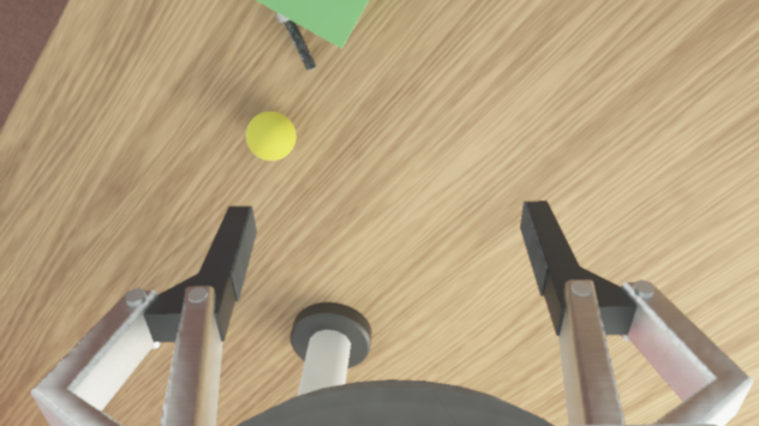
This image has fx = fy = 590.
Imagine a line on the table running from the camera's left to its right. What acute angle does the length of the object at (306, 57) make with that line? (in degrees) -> ~68°
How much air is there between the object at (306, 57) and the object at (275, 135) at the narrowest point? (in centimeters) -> ~4.5 cm
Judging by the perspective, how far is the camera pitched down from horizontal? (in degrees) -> ~54°
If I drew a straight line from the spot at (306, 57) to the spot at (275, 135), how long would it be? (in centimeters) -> ~7.0 cm
